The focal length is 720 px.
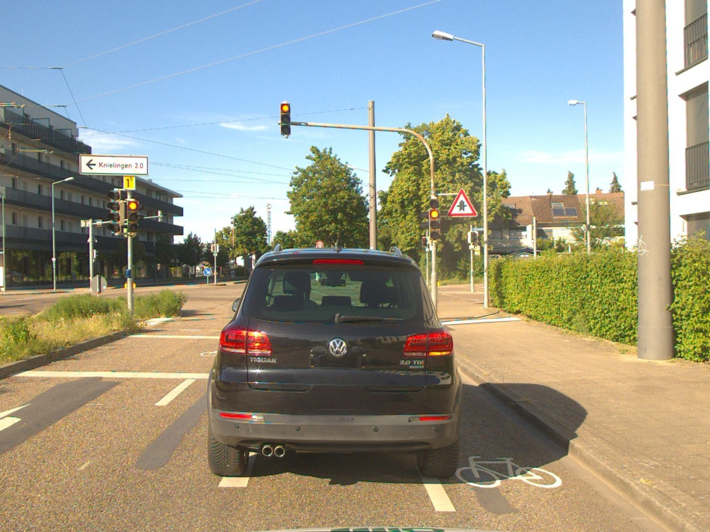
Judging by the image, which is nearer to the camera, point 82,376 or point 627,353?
point 82,376

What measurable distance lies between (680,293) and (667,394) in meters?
3.50

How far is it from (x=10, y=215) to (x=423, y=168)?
119 feet

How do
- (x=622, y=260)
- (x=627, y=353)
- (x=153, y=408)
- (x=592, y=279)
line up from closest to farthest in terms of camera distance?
(x=153, y=408)
(x=627, y=353)
(x=622, y=260)
(x=592, y=279)

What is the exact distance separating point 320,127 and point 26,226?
175 feet

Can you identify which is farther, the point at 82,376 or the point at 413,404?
the point at 82,376

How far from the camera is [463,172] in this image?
50615 mm

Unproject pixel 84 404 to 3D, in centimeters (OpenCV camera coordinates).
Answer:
(-296, 145, 784)

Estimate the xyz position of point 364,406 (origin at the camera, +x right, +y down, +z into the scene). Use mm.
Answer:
(58, 858, 4585)

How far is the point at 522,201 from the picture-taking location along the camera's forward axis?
3009 inches

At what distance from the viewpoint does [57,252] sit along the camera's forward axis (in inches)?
2653

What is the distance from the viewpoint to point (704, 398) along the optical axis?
7575 mm

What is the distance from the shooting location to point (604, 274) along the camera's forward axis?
13.6m

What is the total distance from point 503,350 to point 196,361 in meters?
5.24

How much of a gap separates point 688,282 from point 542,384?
130 inches

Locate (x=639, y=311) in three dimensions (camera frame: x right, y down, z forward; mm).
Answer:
(4582, 703, 11568)

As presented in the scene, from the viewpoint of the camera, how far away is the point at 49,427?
684cm

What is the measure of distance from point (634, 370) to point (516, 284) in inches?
415

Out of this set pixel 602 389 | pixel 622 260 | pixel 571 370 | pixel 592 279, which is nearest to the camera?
pixel 602 389

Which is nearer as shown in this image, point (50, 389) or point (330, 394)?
point (330, 394)

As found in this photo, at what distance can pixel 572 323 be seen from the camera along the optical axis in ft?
52.4

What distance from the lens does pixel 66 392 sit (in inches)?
337

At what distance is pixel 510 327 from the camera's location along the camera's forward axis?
17019 mm
